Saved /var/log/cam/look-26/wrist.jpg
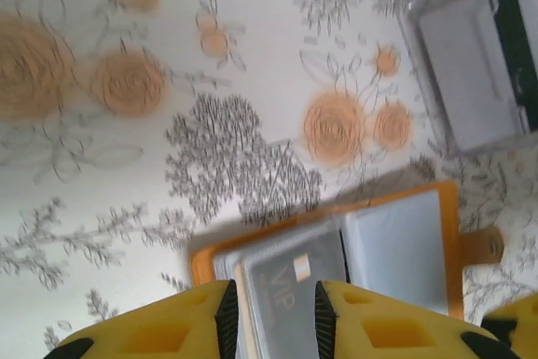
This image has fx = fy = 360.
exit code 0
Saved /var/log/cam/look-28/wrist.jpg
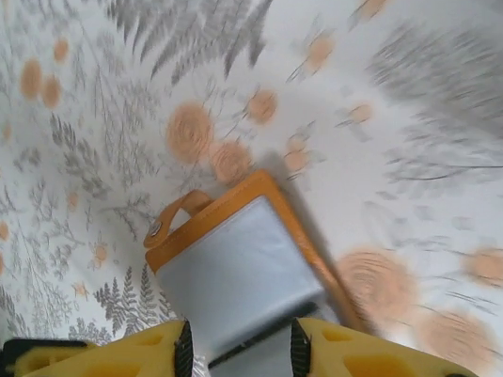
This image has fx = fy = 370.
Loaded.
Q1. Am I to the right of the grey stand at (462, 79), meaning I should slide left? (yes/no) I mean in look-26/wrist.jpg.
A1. no

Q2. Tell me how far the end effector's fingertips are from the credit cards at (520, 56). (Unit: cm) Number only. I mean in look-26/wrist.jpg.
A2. 19.6

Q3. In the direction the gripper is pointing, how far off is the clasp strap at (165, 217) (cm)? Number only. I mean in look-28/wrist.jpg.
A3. 14.5

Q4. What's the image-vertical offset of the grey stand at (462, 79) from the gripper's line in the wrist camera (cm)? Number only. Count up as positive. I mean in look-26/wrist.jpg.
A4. +2.4

